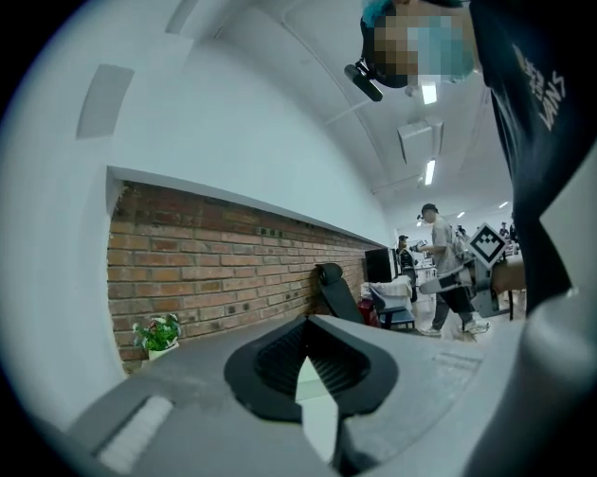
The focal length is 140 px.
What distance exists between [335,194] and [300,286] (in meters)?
0.962

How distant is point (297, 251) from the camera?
1.021m

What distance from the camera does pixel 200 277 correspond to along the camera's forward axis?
0.530 meters

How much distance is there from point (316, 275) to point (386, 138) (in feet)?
8.665

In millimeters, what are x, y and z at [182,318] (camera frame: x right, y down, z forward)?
(-461, 312, 429)

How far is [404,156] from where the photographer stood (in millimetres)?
1952

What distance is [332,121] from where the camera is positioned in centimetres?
169.5

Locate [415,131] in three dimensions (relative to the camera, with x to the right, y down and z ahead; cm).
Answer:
(166.4, -157.1, 141.5)

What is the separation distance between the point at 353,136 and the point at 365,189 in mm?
1041

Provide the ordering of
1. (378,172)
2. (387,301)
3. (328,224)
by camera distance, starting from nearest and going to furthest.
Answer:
(328,224), (387,301), (378,172)

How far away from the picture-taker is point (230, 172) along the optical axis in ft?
1.873

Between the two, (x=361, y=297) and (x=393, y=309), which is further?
(x=361, y=297)

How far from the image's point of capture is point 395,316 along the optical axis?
1.266 m

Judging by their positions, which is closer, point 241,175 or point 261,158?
point 241,175

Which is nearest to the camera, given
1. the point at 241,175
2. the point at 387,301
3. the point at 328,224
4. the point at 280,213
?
the point at 241,175

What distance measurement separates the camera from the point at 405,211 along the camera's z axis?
3894mm

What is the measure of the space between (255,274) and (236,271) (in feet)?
0.359

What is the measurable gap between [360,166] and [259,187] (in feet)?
9.432

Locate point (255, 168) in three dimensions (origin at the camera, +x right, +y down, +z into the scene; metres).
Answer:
(-0.221, -0.357, 0.678)

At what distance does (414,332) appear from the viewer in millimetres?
802

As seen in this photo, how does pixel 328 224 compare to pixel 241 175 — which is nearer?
pixel 241 175

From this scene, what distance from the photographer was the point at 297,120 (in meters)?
1.131

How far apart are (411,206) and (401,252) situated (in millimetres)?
2197
